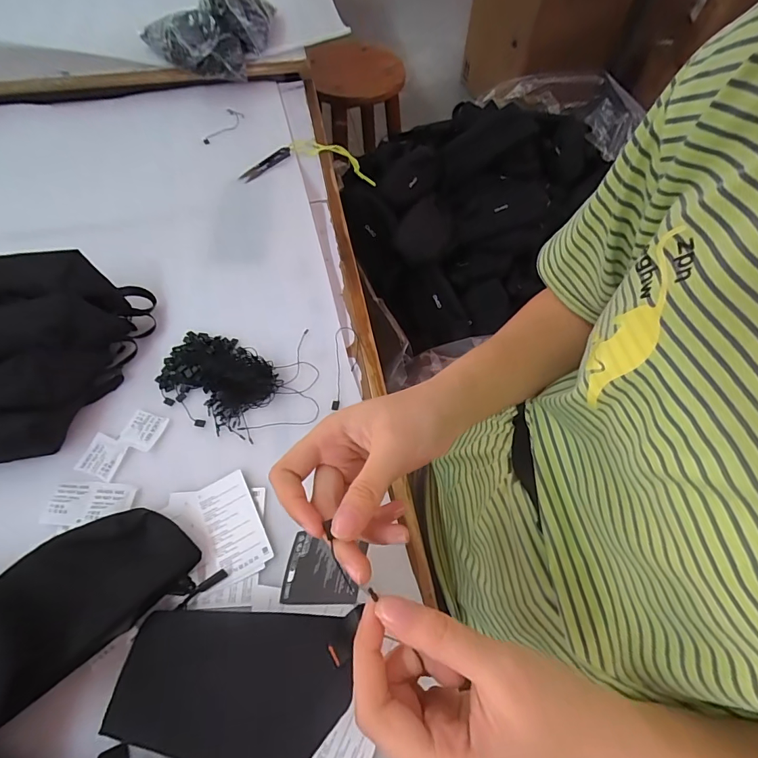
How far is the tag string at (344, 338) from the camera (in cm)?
46.8
